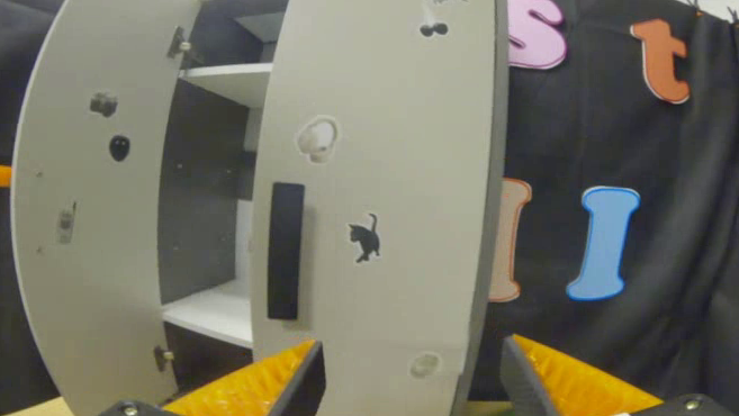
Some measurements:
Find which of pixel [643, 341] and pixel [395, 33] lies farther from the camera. pixel [643, 341]
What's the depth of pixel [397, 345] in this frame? about 424 mm
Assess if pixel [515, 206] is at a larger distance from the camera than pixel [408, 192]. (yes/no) yes
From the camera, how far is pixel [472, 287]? about 412 mm
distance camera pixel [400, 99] about 393 mm
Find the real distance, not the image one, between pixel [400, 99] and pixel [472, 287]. about 266 mm
